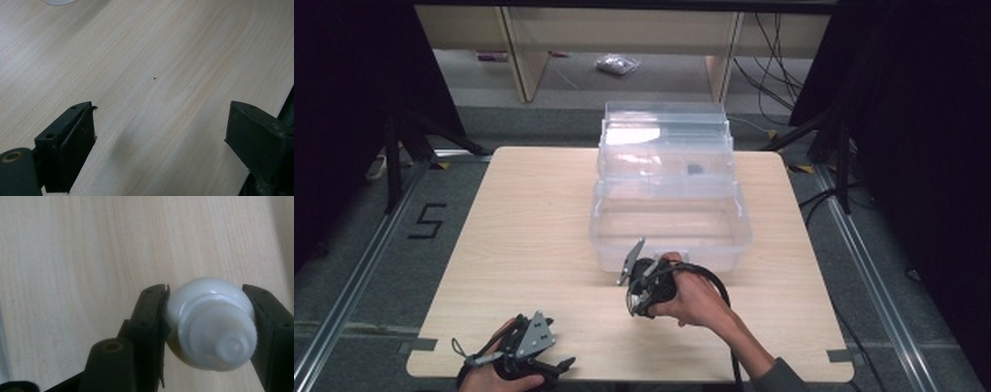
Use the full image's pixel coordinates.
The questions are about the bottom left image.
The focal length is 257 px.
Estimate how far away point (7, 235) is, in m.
0.160
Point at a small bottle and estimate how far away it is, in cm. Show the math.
Position in the image: (211, 324)
Opposite edges: (169, 324), (255, 324)
Size in the image = 255 - 169 = 86 px
Actual size ≈ 2.6 cm
Distance from the camera = focal length * actual size / size in the image = 257 * 2.6 / 86 = 7.8 cm
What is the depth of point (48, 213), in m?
0.161
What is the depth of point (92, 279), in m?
0.161
